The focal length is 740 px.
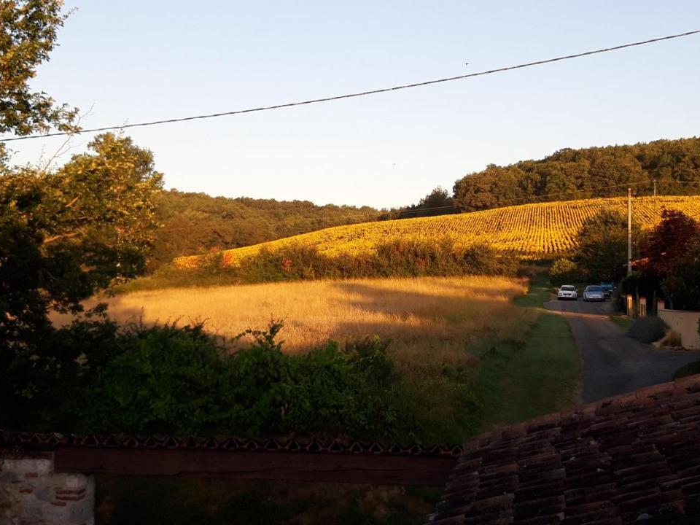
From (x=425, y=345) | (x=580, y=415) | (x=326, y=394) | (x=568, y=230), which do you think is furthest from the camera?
(x=568, y=230)

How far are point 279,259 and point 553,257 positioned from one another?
25317mm

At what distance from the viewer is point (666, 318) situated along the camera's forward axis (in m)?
27.2

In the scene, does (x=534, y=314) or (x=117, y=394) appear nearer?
(x=117, y=394)

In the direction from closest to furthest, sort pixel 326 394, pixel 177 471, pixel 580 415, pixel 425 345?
pixel 580 415, pixel 177 471, pixel 326 394, pixel 425 345

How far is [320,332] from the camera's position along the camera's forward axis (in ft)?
72.4

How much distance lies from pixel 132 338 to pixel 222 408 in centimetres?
219

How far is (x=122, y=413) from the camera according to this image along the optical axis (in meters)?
11.3

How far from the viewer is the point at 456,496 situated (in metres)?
5.07

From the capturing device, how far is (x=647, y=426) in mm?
5265

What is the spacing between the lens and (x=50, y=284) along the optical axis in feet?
39.2

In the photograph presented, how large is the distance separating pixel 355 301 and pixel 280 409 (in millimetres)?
25441

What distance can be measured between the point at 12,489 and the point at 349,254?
4670cm

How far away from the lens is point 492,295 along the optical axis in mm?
42651

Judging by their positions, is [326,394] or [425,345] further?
[425,345]

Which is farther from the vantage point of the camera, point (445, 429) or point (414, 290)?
point (414, 290)

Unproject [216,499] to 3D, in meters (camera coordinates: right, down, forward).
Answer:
(-2.01, 3.57, 11.15)

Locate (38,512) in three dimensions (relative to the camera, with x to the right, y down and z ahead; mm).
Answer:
(-3524, 2833, 8426)

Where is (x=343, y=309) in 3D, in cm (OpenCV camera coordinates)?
(-29, 200, 3136)

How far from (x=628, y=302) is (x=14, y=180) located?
32919 millimetres

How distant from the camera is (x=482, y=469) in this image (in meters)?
5.66

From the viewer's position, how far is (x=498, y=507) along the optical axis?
4.54m

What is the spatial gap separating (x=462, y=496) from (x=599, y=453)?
983mm
